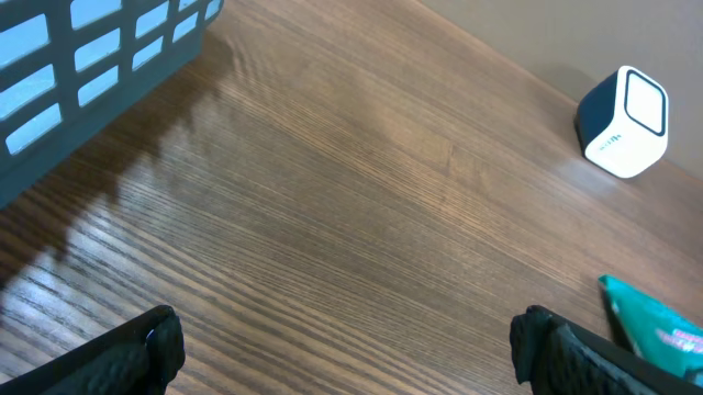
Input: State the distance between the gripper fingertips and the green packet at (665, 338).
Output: 33.9 centimeters.
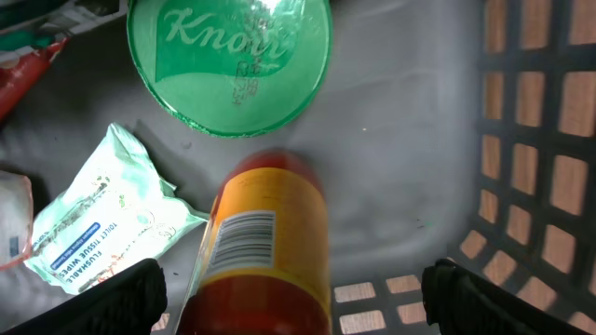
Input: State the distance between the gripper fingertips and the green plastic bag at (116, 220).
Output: 13.8 centimeters.
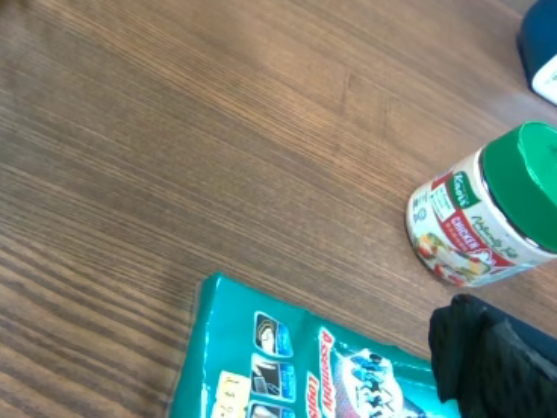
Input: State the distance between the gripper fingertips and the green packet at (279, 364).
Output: 11.6 centimeters.
